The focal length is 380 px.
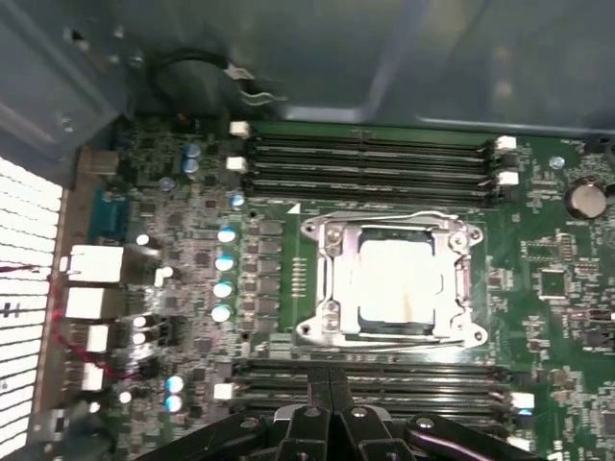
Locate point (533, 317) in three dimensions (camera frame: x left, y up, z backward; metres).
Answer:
(-0.127, -0.046, -0.211)

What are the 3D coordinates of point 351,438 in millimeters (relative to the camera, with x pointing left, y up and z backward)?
(-12, -52, -97)

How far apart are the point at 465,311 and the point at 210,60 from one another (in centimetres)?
17.8

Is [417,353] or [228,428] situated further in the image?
[417,353]

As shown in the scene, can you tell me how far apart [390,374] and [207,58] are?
0.18 m

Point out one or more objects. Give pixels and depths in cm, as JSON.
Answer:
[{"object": "motherboard", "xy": [192, 192], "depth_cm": 21.4}, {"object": "cpu", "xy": [396, 284], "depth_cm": 20.2}]

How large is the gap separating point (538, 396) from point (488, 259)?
77 millimetres

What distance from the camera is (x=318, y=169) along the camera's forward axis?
21.8 cm

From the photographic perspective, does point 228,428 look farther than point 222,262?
No

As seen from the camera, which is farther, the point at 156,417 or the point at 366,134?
the point at 366,134

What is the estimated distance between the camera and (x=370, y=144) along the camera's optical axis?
219 mm

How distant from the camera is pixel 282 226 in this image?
0.699 feet

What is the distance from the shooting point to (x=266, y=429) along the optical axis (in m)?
0.10

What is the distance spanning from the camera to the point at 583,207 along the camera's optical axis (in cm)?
21.6

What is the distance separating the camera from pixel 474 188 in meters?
0.22

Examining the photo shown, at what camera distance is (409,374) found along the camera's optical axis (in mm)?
200

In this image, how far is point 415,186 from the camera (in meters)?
0.22

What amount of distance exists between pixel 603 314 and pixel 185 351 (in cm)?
22.3
